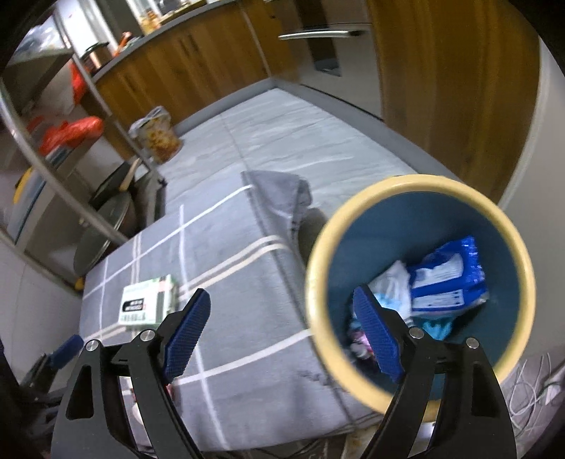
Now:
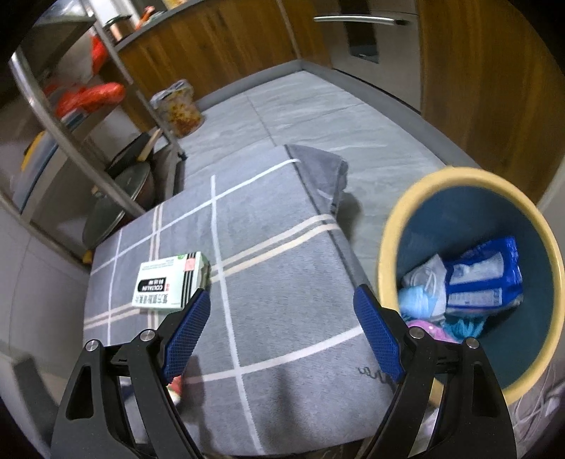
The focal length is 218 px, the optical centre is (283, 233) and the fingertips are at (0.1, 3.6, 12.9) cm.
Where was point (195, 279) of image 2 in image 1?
[166, 298]
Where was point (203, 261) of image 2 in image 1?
[172, 283]
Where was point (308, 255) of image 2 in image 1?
[255, 273]
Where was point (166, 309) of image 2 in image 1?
[145, 324]
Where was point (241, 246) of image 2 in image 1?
[203, 268]
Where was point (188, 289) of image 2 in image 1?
[160, 308]
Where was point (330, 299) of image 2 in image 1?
[273, 311]
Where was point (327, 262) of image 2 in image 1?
[270, 278]
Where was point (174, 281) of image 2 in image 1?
[149, 301]
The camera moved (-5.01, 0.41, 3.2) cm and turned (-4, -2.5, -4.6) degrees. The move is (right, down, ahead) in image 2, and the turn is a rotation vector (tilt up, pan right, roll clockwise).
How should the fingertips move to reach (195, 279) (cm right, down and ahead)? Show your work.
Match in image 1: (166, 298)
Lens distortion: too large to triangulate
Estimated depth ≈ 23.2 cm
Right of the camera ≈ -10.1 cm
Down from the camera ≈ 5.2 cm
From the fingertips = (right, down, depth) − fingertips = (-10.1, 5.2, 23.2) − (0.1, 3.6, 12.9) = (-10.2, 1.6, 10.3) cm
Between the fingers? no
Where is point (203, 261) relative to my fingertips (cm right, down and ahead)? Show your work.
Match in image 1: (172, 283)
Lens distortion: too large to triangulate
Estimated depth ≈ 25.0 cm
Right of the camera ≈ -9.6 cm
Down from the camera ≈ 3.4 cm
From the fingertips = (right, down, depth) − fingertips = (-9.6, 3.4, 25.0) − (0.1, 3.6, 12.9) = (-9.7, -0.2, 12.1) cm
Between the fingers? no
